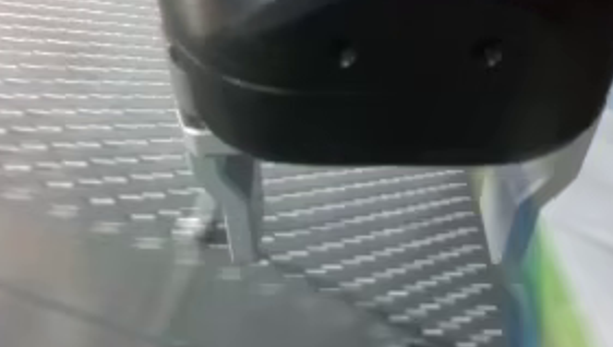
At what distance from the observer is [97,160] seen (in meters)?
0.347

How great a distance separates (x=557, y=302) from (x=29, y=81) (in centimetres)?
34.9

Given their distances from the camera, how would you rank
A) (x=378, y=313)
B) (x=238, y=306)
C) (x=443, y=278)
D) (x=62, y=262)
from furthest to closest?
(x=443, y=278), (x=378, y=313), (x=238, y=306), (x=62, y=262)

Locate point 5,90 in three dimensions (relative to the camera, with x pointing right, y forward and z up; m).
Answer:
(-0.160, 0.362, 0.044)

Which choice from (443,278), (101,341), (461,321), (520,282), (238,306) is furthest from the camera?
(520,282)

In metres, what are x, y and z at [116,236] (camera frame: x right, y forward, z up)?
(-0.088, 0.308, -0.029)

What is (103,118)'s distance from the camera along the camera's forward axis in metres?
0.379

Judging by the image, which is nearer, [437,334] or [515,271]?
[437,334]

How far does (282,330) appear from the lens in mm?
301

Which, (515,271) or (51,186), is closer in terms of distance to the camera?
(51,186)

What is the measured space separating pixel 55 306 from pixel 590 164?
0.620 m

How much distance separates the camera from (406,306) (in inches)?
14.01

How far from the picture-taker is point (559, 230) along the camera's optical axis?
20.56 inches

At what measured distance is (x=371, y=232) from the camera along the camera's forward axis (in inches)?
15.78

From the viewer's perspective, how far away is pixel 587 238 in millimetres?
532

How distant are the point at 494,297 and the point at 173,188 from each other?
20.3cm

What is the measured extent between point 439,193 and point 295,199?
0.135 m

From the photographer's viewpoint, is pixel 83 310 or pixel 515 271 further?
pixel 515 271

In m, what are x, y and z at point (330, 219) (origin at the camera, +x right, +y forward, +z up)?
(0.014, 0.393, -0.027)

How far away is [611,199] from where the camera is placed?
65.6 centimetres

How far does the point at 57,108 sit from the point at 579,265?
37.2 cm

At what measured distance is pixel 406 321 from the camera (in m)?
0.345

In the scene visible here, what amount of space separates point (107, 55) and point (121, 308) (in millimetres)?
217
